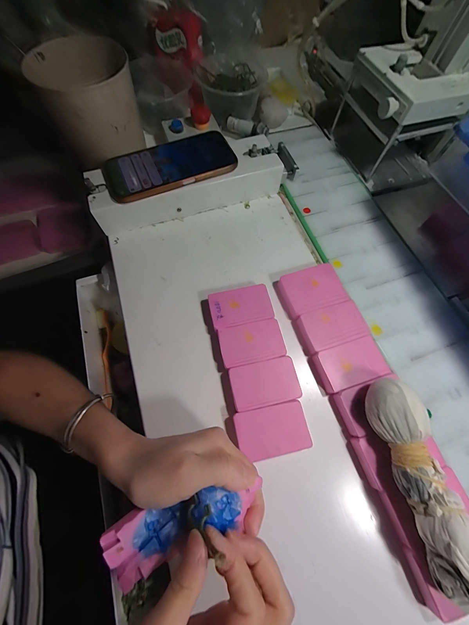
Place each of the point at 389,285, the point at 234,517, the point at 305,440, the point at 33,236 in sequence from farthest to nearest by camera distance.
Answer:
the point at 33,236 > the point at 389,285 > the point at 305,440 > the point at 234,517

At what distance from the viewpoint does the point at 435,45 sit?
0.315m

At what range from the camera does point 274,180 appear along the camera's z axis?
35.5cm

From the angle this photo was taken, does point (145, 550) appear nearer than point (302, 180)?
Yes

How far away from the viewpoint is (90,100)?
0.284m

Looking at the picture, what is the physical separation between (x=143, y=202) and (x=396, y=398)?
1.127 ft

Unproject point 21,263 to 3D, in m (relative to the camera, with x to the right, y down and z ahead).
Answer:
(-0.379, -0.088, 0.445)

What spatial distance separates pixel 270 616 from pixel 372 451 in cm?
14.8

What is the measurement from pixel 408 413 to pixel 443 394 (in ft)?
0.315

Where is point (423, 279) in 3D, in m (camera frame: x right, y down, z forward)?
(0.244, -0.043, 0.321)

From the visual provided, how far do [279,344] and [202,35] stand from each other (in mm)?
494

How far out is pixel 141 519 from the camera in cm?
17.2

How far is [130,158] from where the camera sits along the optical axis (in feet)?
1.052

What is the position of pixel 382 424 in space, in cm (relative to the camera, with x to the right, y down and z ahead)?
(12.6, 9.6, 21.3)

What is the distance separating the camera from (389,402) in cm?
21.2

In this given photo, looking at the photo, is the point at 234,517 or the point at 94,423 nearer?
the point at 234,517

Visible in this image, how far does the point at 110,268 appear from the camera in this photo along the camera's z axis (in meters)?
0.347

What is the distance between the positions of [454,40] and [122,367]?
590 mm

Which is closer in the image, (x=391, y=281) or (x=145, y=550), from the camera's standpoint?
(x=145, y=550)

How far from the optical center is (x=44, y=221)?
475 millimetres

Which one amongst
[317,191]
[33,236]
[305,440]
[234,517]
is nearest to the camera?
[234,517]

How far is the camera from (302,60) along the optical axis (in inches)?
20.72

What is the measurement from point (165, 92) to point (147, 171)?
0.254 meters
